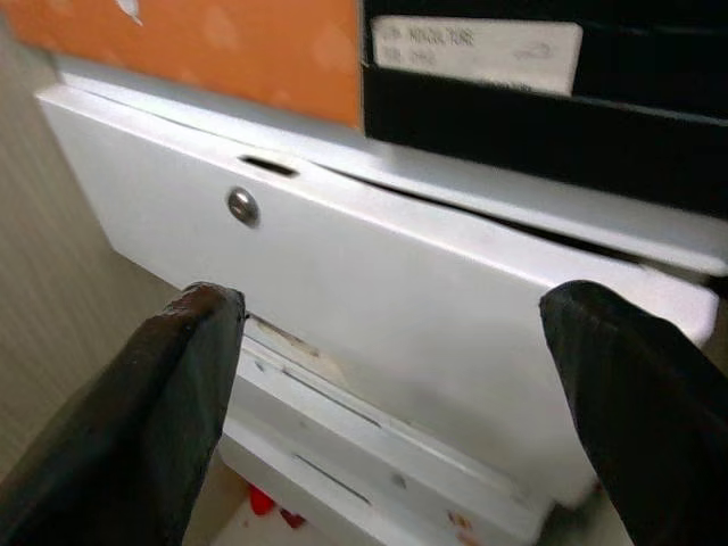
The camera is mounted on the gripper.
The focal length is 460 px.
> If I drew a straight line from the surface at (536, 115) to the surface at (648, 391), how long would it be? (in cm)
Straight line: 10.3 cm.
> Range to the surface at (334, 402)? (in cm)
Looks like 39.4 cm.
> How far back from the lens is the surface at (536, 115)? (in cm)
It's about 14.5 cm away.
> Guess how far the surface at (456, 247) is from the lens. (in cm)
It's about 18.4 cm away.
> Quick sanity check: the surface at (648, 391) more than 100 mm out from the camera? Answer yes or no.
no
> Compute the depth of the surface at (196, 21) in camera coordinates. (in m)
Approximately 0.212 m.
